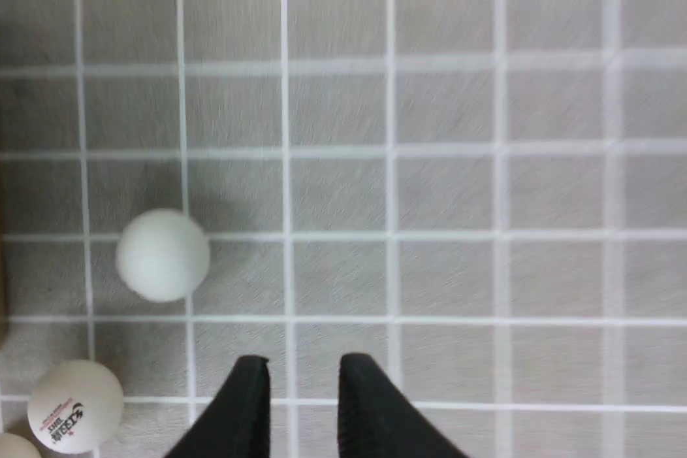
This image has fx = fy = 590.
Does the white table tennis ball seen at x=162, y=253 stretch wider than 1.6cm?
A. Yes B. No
A. Yes
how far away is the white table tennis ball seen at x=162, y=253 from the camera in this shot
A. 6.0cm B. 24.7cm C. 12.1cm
B. 24.7cm
